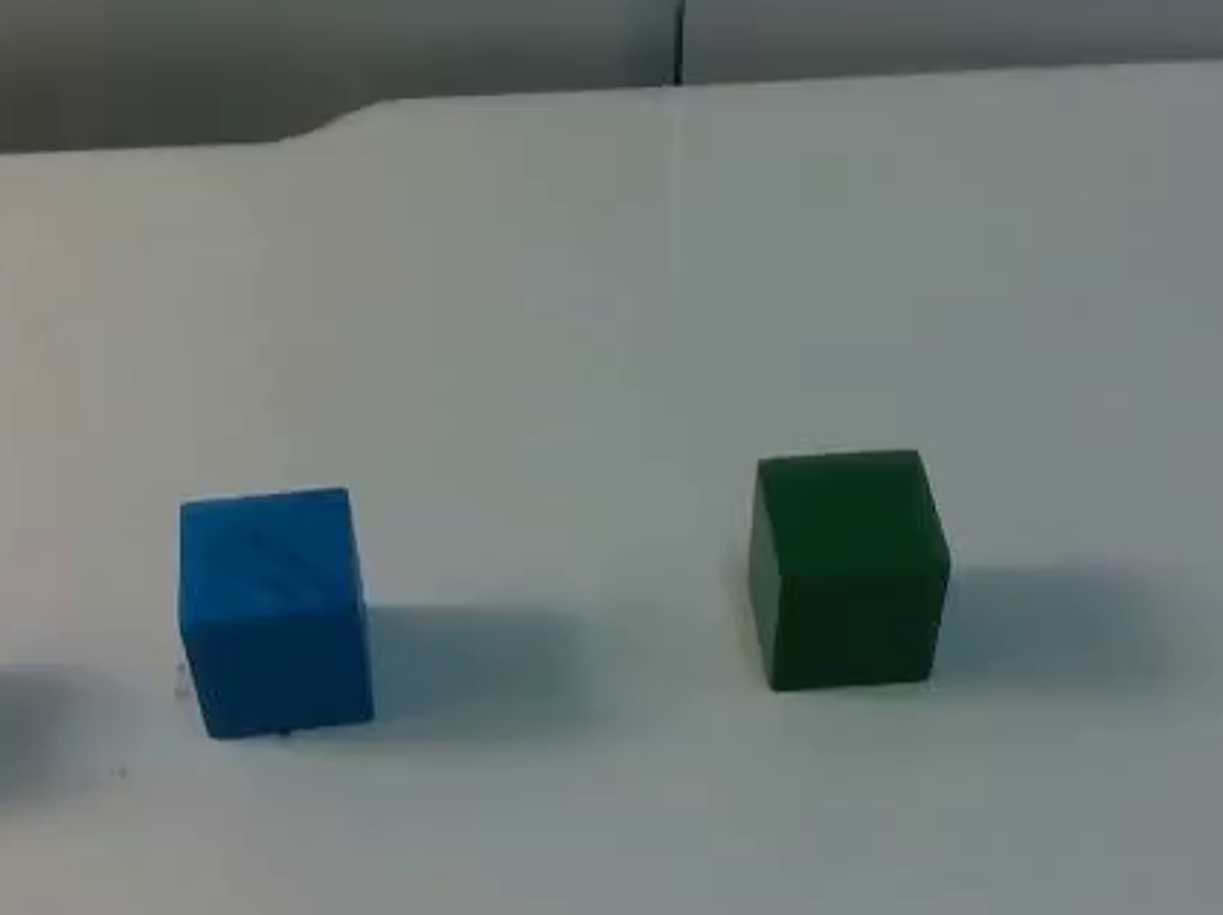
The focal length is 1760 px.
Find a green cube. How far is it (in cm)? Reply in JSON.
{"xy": [846, 567], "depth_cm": 49.5}
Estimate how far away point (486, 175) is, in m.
0.717
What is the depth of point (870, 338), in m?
0.642
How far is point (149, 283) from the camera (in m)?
0.673
